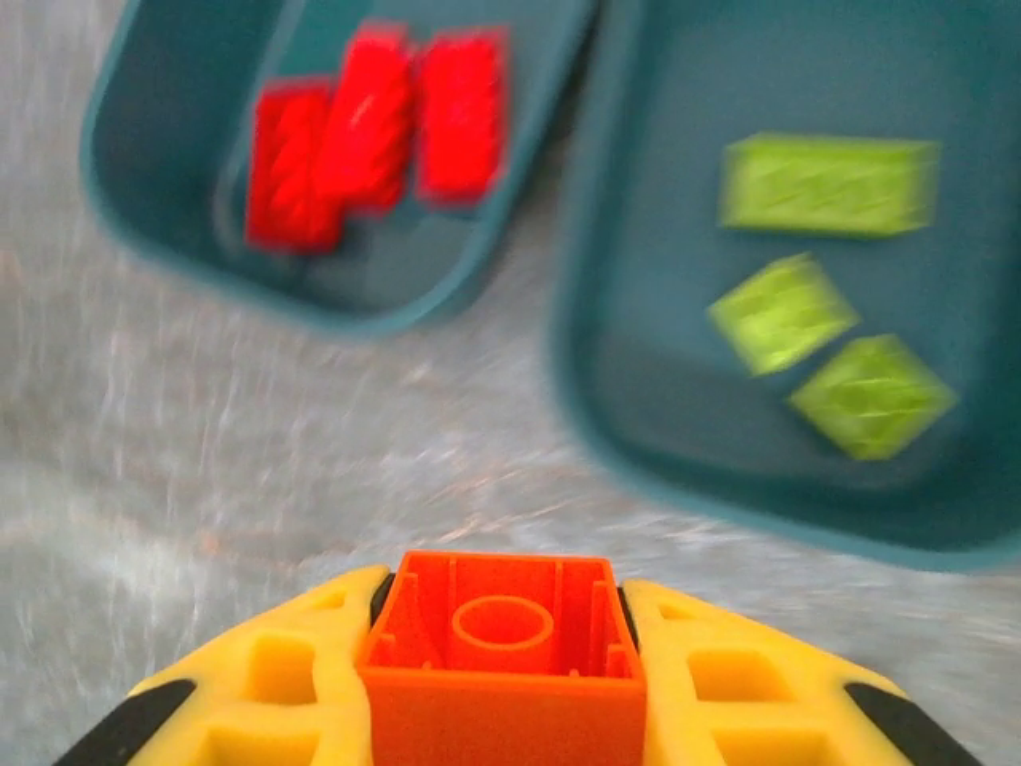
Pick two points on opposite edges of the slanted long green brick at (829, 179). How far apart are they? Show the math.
Actual span ~ 3.6 cm
Edge pixels: (827, 233), (831, 137)
Apparent span = sqrt((831 - 827)**2 + (233 - 137)**2) = 96 px
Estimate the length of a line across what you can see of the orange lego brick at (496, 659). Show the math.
Actual span ~ 3.1 cm
Edge pixels: (358, 659), (637, 659)
Apparent span = 637 - 358 = 279 px
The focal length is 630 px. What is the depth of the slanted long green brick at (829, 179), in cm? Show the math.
Distance = focal length * actual span / apparent span = 630 * 3.6 / 96 = 23.6 cm
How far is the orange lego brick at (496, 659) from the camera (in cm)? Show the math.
Distance = focal length * actual span / apparent span = 630 * 3.1 / 279 = 7.0 cm
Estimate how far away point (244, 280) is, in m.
0.273
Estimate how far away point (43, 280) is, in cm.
30.5
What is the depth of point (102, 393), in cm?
29.4
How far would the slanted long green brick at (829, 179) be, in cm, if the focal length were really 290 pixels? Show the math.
Distance = focal length * actual span / apparent span = 290 * 3.6 / 96 = 10.9 cm
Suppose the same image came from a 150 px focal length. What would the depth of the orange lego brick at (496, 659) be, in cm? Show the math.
Distance = focal length * actual span / apparent span = 150 * 3.1 / 279 = 1.7 cm
